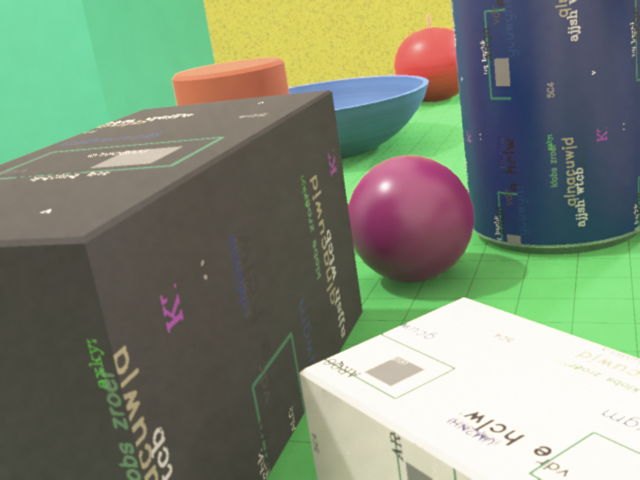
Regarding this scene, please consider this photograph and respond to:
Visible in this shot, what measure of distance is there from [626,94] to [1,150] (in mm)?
1470

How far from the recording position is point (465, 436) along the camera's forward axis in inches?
4.36

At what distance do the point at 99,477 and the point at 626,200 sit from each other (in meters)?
0.201

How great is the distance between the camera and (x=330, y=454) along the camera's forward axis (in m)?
0.137

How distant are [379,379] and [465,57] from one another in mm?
167

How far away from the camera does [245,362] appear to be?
0.161 meters

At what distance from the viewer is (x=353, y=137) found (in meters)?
0.434

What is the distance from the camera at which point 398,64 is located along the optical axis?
1.939 feet

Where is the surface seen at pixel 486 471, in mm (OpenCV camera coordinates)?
(22, 31, 102)

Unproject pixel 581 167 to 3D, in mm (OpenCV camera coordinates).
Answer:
(86, -24, 255)

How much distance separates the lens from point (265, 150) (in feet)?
0.575

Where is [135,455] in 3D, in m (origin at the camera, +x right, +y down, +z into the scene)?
(-0.029, 0.034, 0.122)

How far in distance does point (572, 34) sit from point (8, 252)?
18.9 cm

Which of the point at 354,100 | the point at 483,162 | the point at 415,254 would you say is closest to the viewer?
the point at 415,254

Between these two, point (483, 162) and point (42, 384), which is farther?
point (483, 162)

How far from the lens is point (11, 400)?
0.126m

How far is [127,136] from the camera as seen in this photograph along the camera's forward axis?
195mm

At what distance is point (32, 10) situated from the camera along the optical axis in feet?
4.561

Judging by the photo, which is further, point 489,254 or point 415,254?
point 489,254

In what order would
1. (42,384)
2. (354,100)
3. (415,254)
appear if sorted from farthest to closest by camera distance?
1. (354,100)
2. (415,254)
3. (42,384)

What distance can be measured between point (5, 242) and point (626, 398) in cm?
9.5

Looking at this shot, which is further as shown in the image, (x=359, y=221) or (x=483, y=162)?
(x=483, y=162)

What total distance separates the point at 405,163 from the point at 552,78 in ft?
0.176
